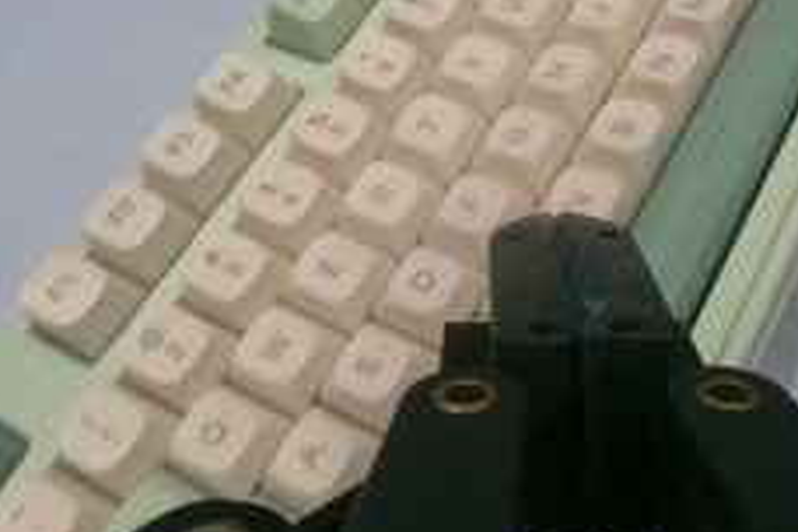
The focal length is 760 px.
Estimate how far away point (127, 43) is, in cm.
24.4
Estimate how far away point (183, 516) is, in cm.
6.5
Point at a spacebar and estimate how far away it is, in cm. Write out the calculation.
Position in the image: (736, 127)
Opposite edges: (717, 82), (789, 118)
Span in the image = √((789 - 717)² + (118 - 82)²) = 80 px
Real span ≈ 1.6 cm
Distance from the camera = focal length × real span / span in the image = 760 × 1.6 / 80 = 15.2 cm
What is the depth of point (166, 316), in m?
0.145
